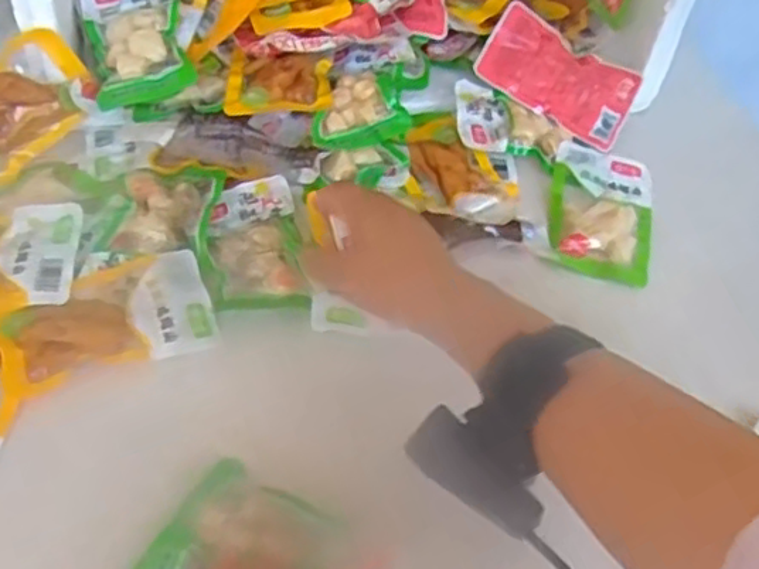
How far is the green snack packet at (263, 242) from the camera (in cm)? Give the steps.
Endpoints: (260, 178), (260, 307)
Actual size ~ 9.2 cm
Size in pixels = 307 - 178 = 129 px
Focal length ~ 800 px
Distance from the camera = focal length * actual size / size in pixels = 800 * 9.2 / 129 = 57.1 cm
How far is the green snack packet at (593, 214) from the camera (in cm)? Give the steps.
Endpoints: (598, 151), (598, 278)
Actual size ~ 10.2 cm
Size in pixels = 278 - 151 = 127 px
Distance from the camera = focal length * actual size / size in pixels = 800 * 10.2 / 127 = 64.3 cm
